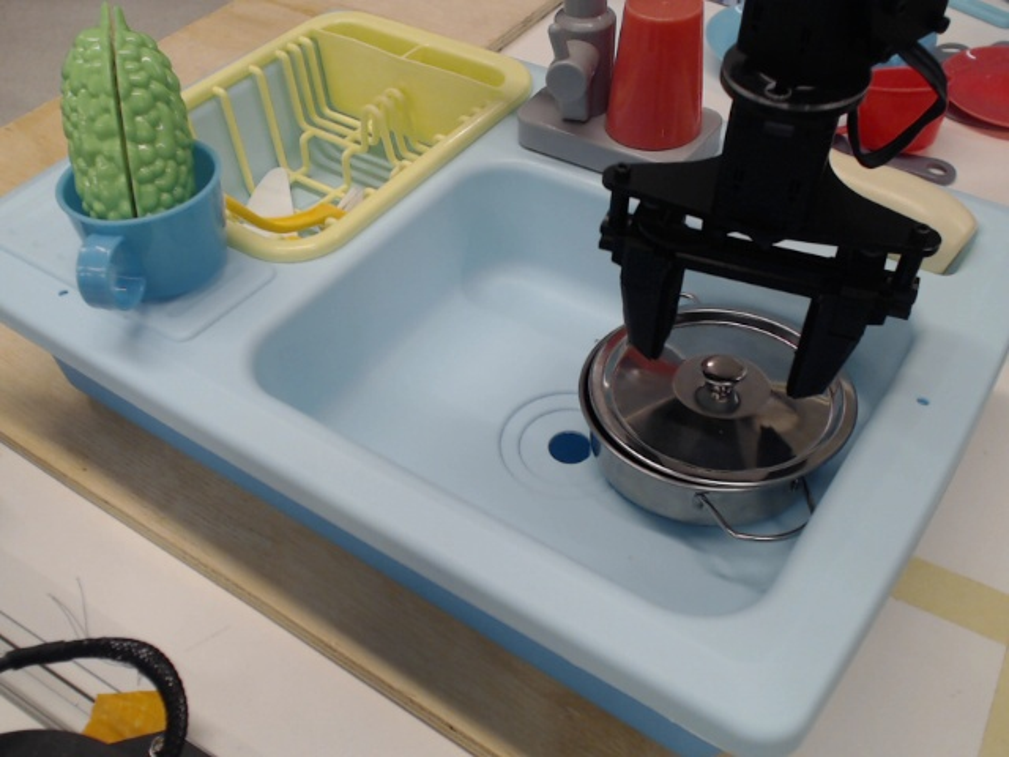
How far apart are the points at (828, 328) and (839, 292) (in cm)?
1.3
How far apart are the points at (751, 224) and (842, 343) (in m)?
0.050
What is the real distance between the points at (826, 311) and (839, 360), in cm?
2.0
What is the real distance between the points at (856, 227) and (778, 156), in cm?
3.6
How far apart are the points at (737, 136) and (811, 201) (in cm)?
2.9
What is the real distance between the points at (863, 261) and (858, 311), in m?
0.015
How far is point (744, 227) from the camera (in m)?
0.287
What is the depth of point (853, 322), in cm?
29.5
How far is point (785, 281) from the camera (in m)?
0.305
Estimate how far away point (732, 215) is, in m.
0.288
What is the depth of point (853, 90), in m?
0.253
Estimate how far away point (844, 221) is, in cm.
28.7
